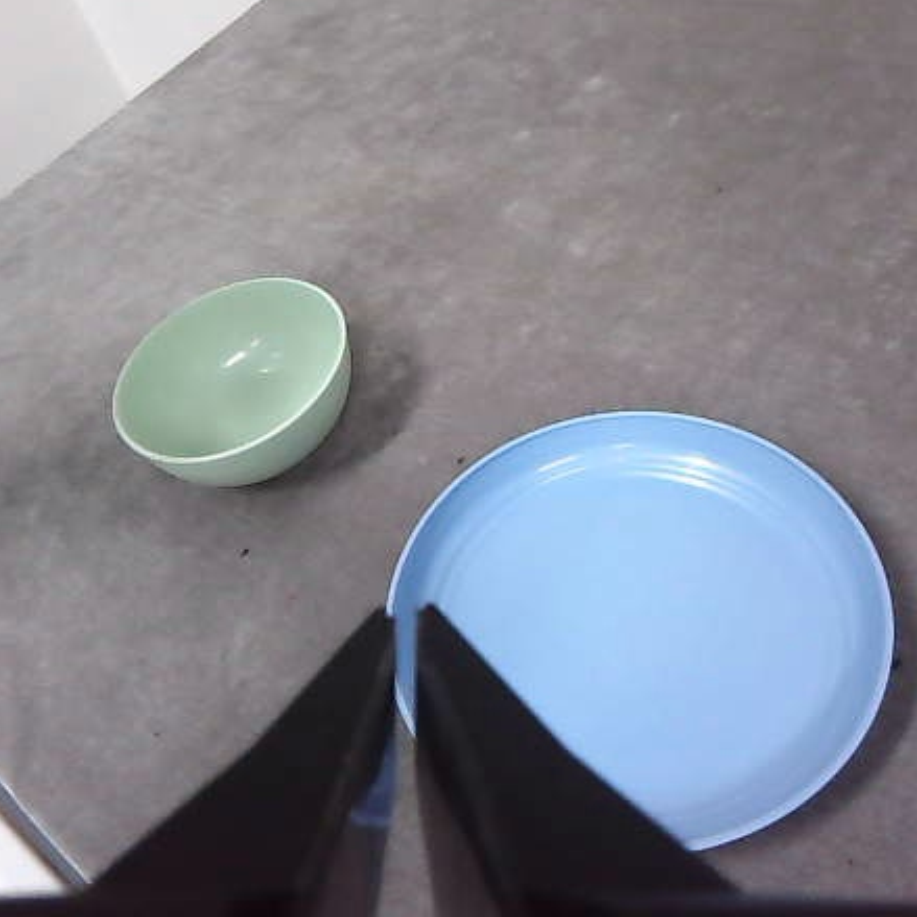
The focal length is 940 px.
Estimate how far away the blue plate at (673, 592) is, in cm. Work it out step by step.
Real size ≈ 19.7 cm
Edge pixels: (424, 514), (875, 706)
Apparent size = √((875 - 424)² + (706 - 514)²) = 490 px
Distance from the camera = focal length × real size / apparent size = 940 × 19.7 / 490 = 37.8 cm
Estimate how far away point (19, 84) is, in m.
1.36
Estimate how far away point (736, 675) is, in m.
0.38
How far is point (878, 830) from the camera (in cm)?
33.0
